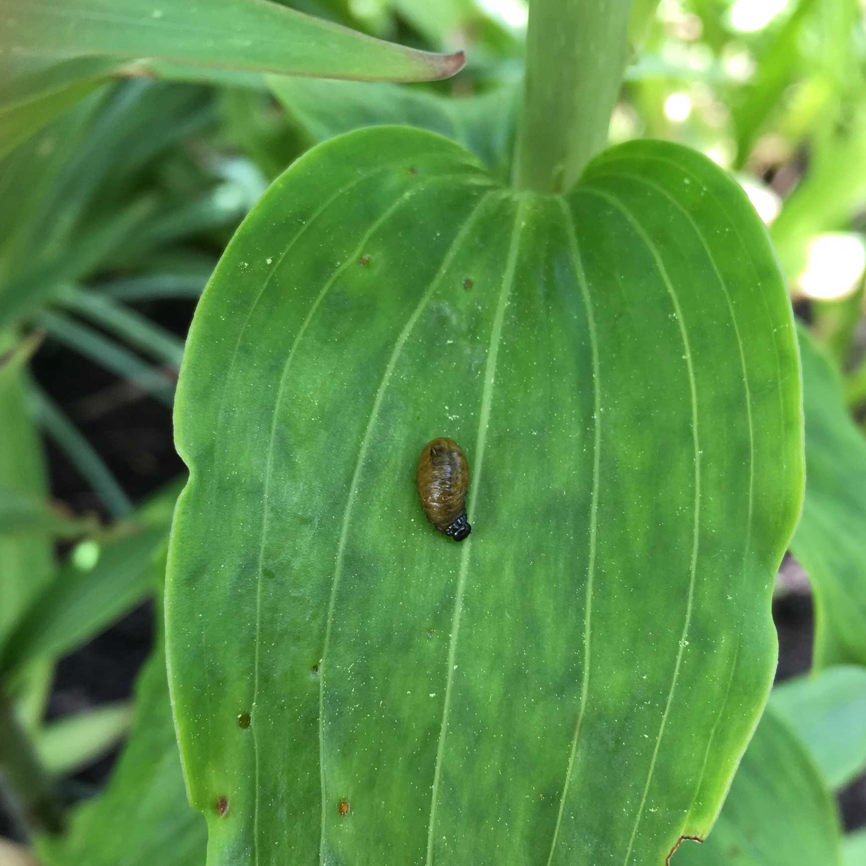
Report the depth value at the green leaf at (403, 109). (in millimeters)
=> Maybe 124 mm.
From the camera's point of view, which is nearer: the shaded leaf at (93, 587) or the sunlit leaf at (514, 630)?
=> I'd say the sunlit leaf.
